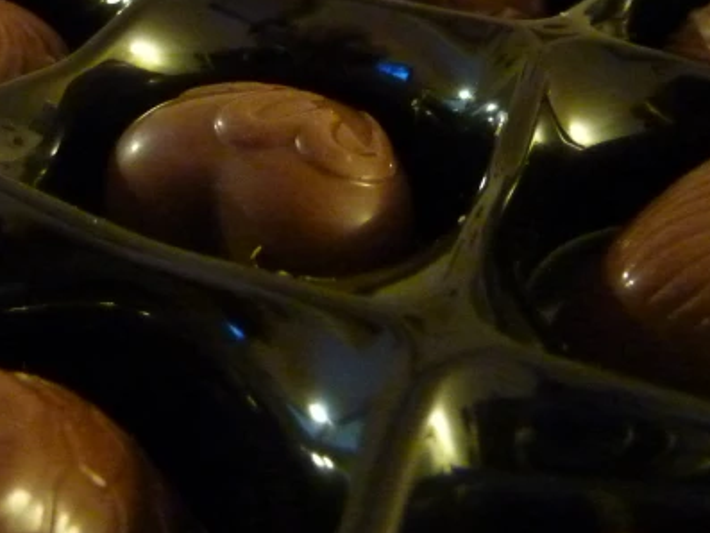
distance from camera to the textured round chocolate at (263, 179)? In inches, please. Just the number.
5.8
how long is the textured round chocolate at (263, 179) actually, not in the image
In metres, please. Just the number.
0.023
